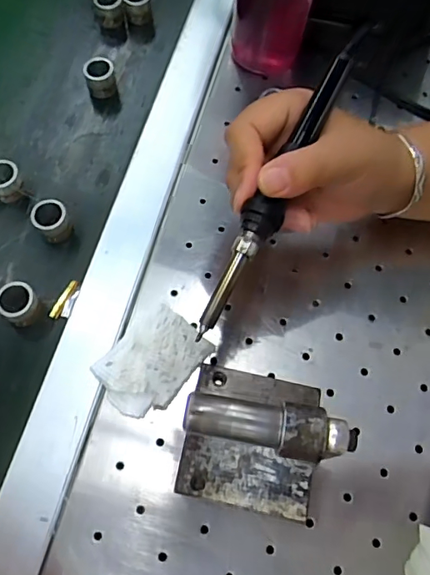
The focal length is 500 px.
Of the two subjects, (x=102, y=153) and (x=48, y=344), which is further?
(x=102, y=153)

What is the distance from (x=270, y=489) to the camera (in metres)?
0.300

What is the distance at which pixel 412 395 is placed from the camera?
33.8 centimetres

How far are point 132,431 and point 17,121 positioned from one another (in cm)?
27.5

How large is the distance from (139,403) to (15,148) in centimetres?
23.3

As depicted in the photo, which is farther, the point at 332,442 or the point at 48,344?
the point at 48,344

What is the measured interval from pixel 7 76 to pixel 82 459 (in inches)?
13.63

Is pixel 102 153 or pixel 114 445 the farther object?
pixel 102 153

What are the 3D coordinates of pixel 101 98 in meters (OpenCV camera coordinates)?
(-0.100, -0.166, 0.427)

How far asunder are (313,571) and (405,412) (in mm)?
112

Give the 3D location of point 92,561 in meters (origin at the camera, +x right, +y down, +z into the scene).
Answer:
(-0.071, 0.157, 0.291)

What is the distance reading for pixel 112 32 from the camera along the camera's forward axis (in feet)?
1.499

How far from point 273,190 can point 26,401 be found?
21.4cm

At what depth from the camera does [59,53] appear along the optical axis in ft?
1.456

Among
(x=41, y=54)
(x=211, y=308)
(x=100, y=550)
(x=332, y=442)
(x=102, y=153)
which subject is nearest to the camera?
(x=332, y=442)

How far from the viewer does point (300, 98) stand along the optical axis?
280 millimetres

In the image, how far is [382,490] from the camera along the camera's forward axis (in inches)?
12.43

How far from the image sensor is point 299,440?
8.86 inches

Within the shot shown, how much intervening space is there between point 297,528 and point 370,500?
0.159ft

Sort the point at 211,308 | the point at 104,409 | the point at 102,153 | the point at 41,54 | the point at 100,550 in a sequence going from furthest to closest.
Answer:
the point at 41,54 → the point at 102,153 → the point at 104,409 → the point at 100,550 → the point at 211,308

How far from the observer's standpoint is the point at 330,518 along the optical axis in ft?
1.010

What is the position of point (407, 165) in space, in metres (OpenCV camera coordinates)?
(0.115, -0.074, 0.304)

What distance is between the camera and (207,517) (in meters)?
0.304
